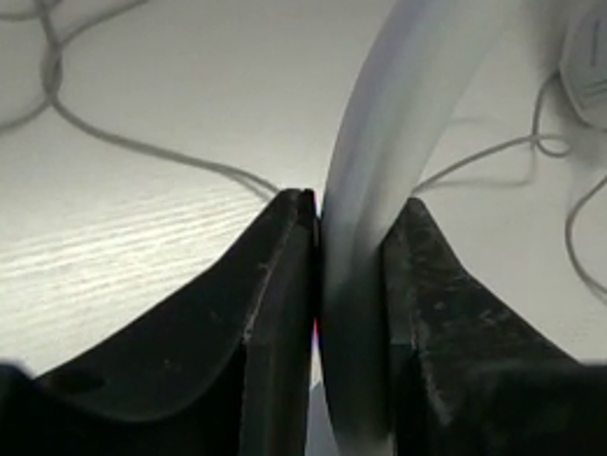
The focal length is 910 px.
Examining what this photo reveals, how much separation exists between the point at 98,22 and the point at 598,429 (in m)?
0.57

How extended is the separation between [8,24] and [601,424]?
560 mm

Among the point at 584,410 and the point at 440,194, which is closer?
the point at 584,410

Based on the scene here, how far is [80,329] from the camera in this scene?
52.3cm

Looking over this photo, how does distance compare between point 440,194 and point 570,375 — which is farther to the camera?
point 440,194

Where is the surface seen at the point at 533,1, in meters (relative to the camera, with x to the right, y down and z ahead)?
(0.195, -0.192, 0.744)

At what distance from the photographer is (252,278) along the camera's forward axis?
0.11 meters

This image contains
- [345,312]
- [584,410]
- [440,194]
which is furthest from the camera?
[440,194]

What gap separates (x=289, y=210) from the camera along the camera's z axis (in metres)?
0.14

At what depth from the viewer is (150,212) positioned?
0.56 meters

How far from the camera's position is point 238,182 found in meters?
0.59

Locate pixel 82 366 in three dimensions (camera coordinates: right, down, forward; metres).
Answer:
(-0.019, 0.012, 0.084)

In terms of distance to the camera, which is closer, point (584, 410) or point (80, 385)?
point (584, 410)

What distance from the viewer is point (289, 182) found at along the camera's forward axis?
602 millimetres

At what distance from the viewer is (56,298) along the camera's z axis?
0.52 metres

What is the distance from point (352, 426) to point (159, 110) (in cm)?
46.7

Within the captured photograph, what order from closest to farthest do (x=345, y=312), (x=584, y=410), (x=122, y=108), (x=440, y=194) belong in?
1. (x=584, y=410)
2. (x=345, y=312)
3. (x=122, y=108)
4. (x=440, y=194)

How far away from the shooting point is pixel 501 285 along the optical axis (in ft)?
2.15

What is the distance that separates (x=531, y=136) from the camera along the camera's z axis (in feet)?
2.31

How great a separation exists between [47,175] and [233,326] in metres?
0.47

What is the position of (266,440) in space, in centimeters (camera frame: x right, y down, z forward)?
(-0.3, 2.0, 8.8)

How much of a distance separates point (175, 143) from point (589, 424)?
1.810ft
